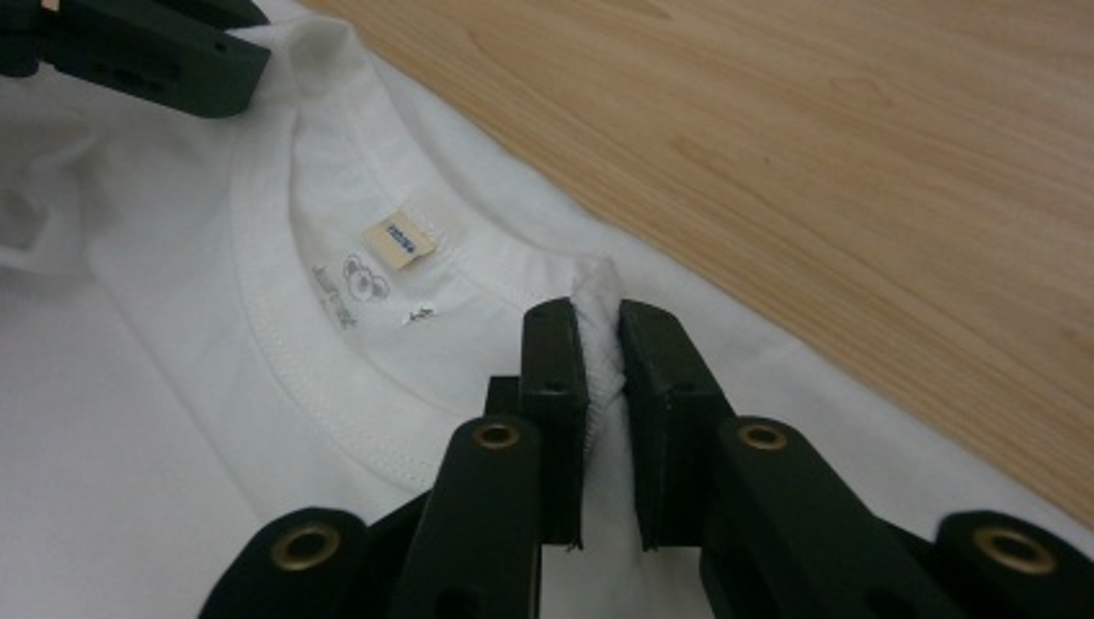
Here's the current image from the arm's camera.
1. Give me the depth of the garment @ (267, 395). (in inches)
Approximately 4.7in
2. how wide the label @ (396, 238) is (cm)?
Approximately 1.2cm
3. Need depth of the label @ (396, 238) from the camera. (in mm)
Approximately 142mm
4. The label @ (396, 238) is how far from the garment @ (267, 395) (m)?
Approximately 0.048m
